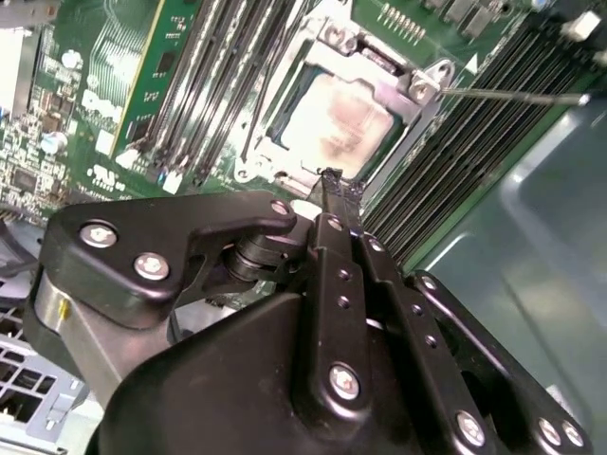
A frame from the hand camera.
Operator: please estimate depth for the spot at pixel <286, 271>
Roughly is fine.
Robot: 11cm
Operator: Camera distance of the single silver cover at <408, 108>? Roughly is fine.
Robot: 17cm
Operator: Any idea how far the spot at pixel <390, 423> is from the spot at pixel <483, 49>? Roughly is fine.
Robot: 16cm
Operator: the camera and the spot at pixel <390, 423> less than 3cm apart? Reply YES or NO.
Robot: NO
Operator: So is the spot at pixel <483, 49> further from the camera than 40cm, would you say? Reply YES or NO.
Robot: NO
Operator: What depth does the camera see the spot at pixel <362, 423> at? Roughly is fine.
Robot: 6cm
